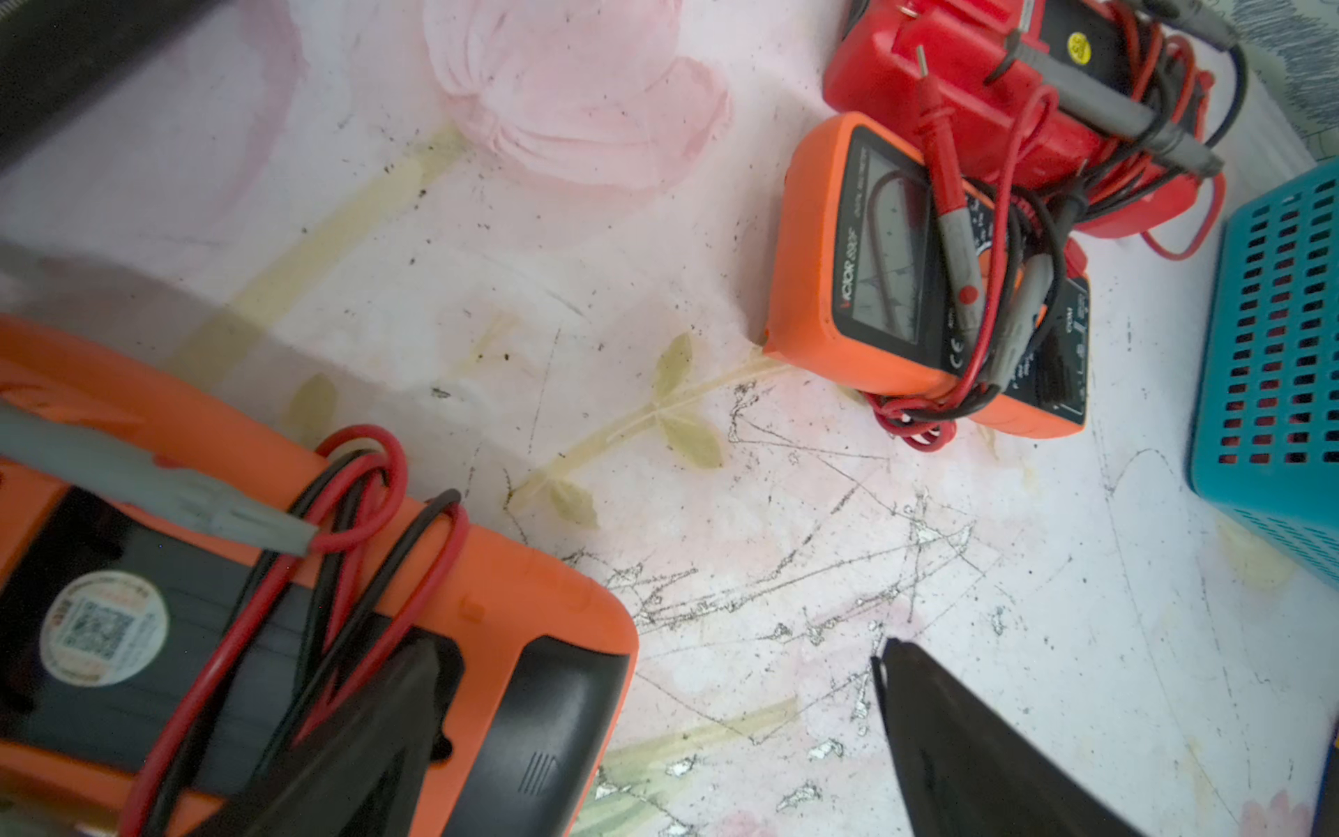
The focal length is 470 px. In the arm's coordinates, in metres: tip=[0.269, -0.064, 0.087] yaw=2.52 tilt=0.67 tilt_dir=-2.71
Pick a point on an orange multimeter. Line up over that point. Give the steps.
Orange multimeter: pixel (862, 315)
Going straight down, the gripper lands at: (619, 623)
Gap right in the picture ≈ 0.080 m
Gap up in the picture ≈ 0.083 m
Picture right, in the arm's axes = (cos(yaw), sin(yaw)) = (cos(2.52), sin(2.52)) = (-0.813, 0.582)
Picture up, in the arm's axes = (-sin(yaw), cos(yaw)) = (-0.582, -0.813)
Move = gap right × picture right + gap up × picture up = 0.080 × (-0.813, 0.582) + 0.083 × (-0.582, -0.813) = (-0.113, -0.021) m
New position = tip + move = (0.269, -0.064) + (-0.113, -0.021) = (0.156, -0.085) m
Distance to move = √((-0.113)² + (-0.021)²) = 0.115 m
Lined up already (within 0.02 m)? 0.115 ≥ 0.02, so no
